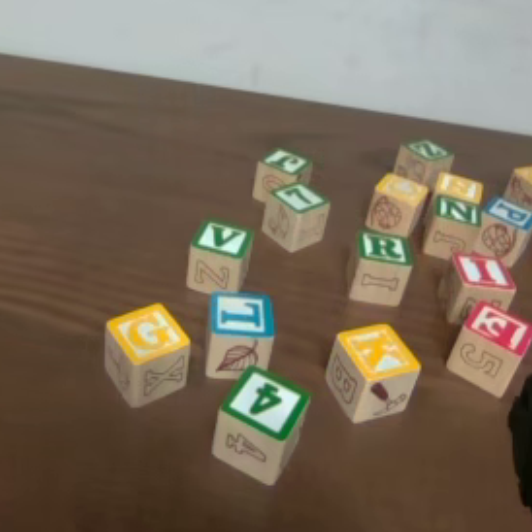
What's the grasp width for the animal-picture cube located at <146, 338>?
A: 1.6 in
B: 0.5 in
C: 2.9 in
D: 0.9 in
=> A
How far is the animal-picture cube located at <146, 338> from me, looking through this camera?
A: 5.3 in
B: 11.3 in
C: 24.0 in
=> B
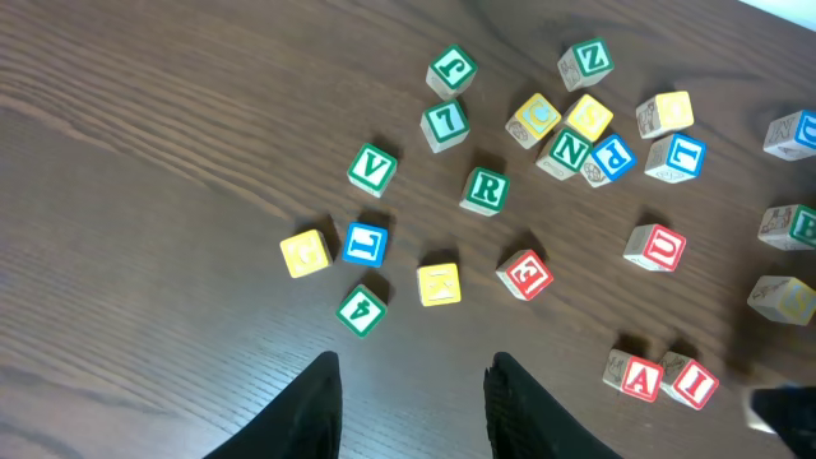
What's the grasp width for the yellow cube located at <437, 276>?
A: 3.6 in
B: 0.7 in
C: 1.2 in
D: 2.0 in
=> C
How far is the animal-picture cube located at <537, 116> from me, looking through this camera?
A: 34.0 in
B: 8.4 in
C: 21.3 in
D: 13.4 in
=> D
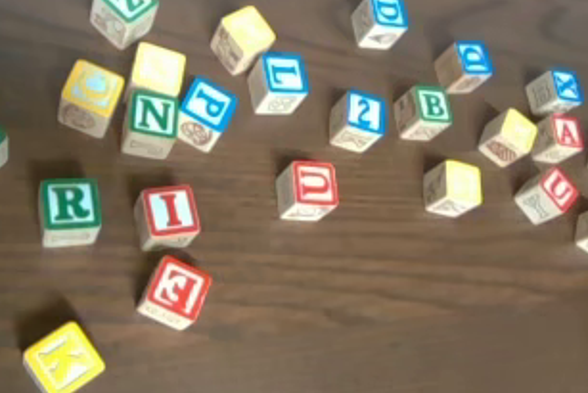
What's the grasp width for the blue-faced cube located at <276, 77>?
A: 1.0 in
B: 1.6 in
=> B
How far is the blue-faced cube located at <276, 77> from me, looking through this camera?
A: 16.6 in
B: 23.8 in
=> A
